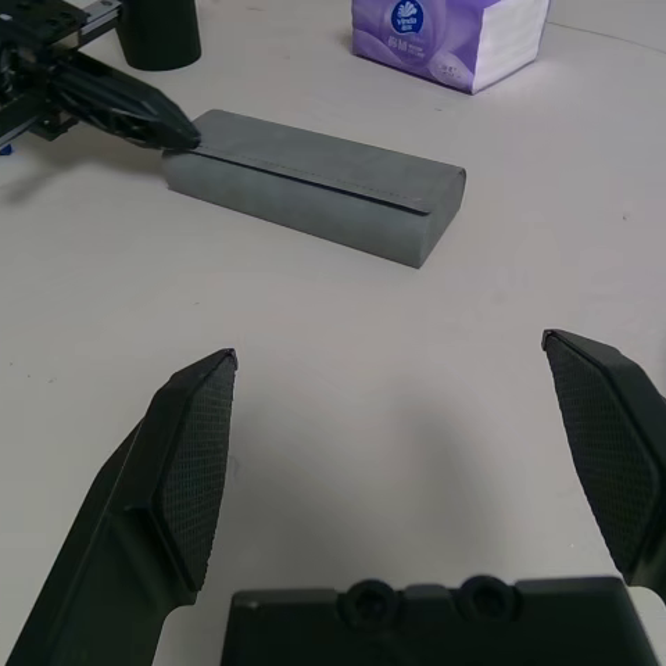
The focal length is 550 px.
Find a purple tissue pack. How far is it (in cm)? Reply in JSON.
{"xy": [462, 45], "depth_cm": 37.2}
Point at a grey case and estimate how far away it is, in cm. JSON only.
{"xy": [379, 201], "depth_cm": 25.5}
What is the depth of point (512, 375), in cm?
21.6
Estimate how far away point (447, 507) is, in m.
0.177
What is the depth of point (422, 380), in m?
0.214
